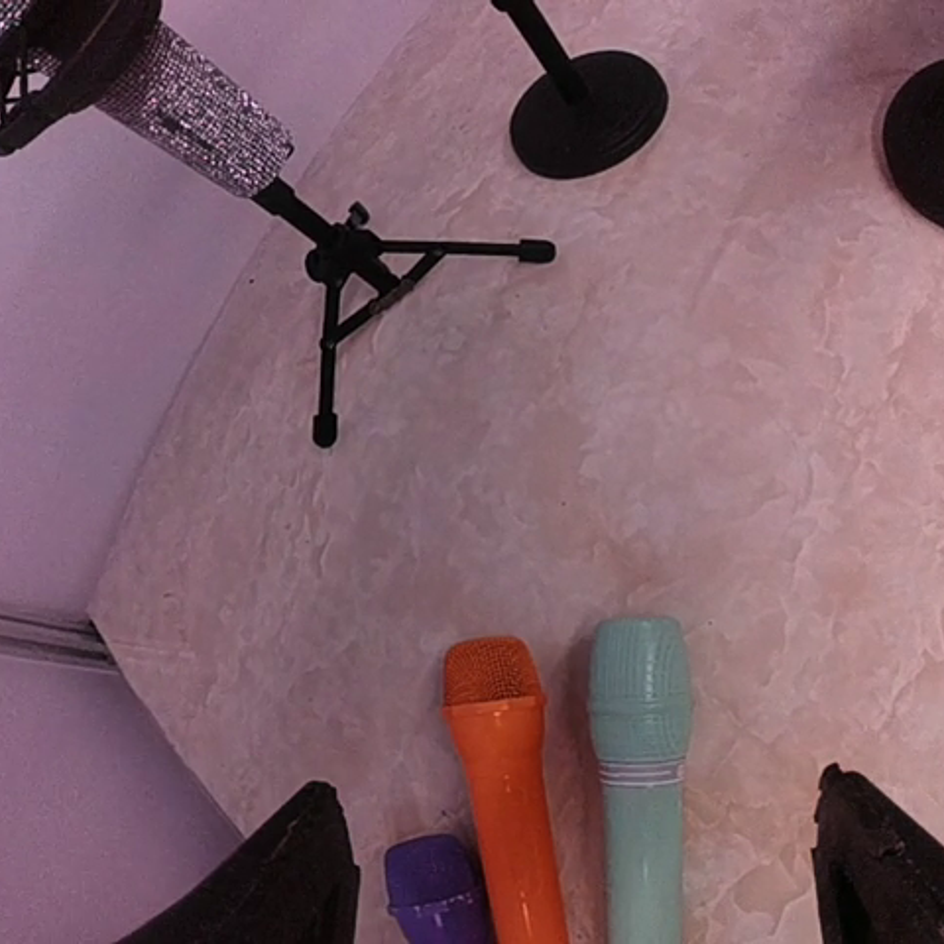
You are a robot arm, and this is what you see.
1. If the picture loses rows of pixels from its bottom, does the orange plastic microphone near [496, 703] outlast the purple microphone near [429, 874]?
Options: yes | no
yes
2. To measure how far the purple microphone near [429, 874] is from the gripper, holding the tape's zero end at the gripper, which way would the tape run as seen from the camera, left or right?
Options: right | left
left
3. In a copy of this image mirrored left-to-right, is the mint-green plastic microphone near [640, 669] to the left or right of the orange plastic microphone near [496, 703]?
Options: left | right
left
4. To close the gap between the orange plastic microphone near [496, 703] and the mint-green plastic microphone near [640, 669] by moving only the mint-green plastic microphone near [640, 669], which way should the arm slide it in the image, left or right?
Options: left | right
left
